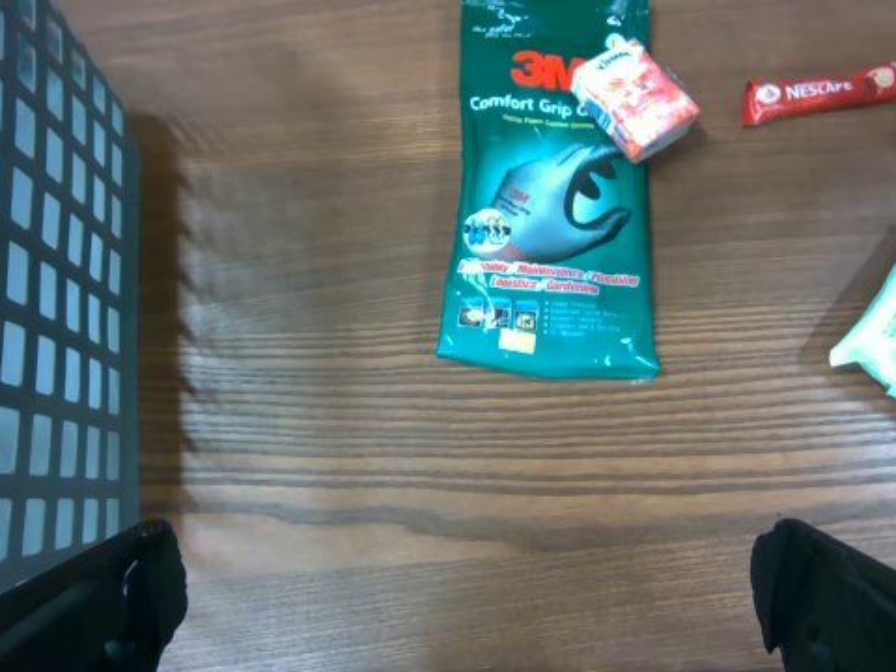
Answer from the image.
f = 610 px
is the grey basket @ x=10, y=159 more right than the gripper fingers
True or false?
false
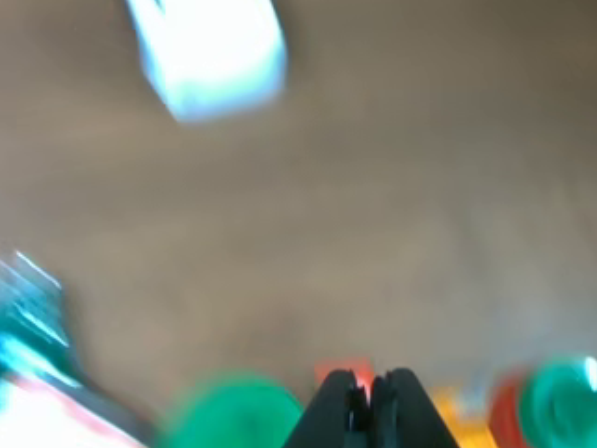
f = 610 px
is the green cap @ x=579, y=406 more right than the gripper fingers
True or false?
true
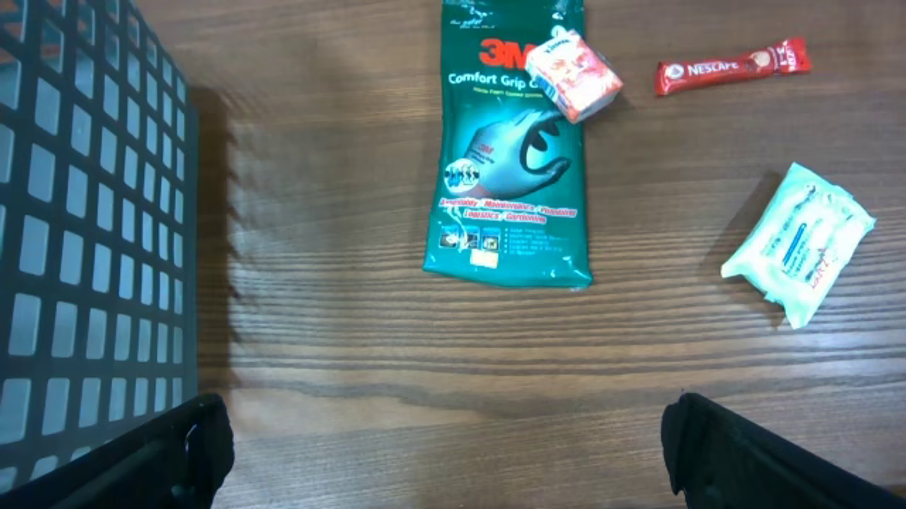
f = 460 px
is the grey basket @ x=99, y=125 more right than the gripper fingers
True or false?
false
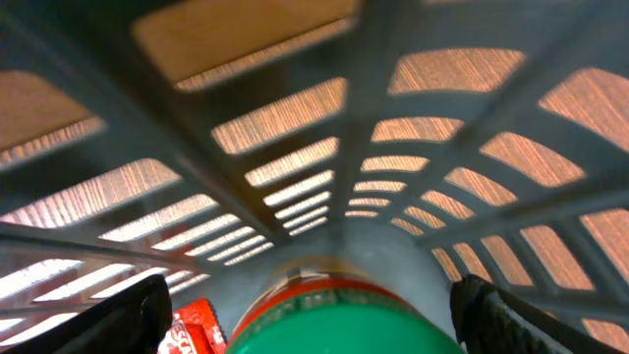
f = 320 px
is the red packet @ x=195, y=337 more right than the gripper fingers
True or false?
false
